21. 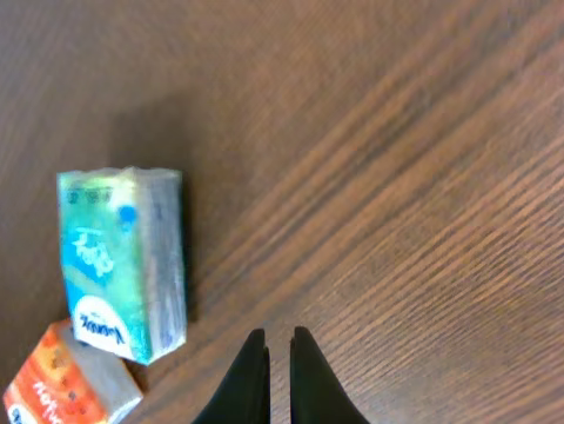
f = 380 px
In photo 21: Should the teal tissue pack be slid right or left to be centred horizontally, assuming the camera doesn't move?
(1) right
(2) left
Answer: (1)
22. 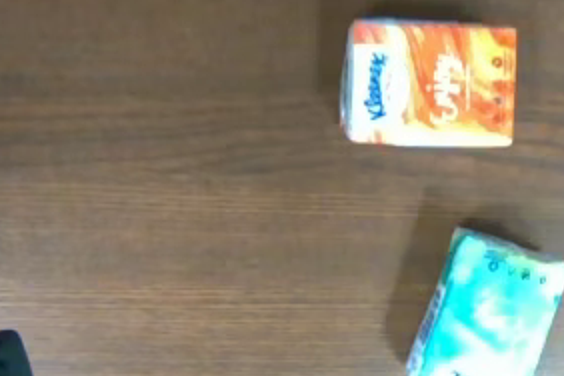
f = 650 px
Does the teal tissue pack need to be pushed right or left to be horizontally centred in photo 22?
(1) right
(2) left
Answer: (2)
